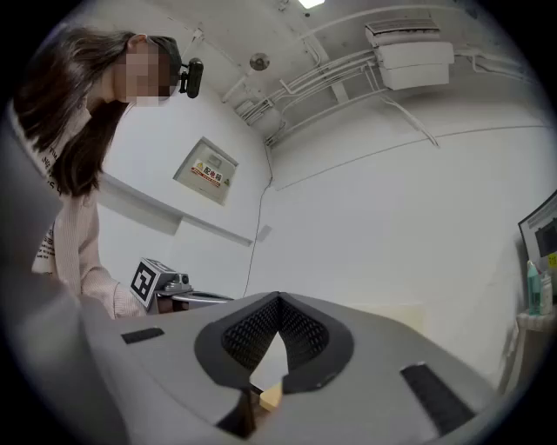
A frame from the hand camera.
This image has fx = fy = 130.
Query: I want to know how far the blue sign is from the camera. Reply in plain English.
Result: This image doesn't seem to have a blue sign in it.
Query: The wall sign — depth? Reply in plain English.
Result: The camera is 100.2cm from the wall sign.
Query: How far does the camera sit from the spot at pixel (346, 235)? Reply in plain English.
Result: That's 81.9cm.
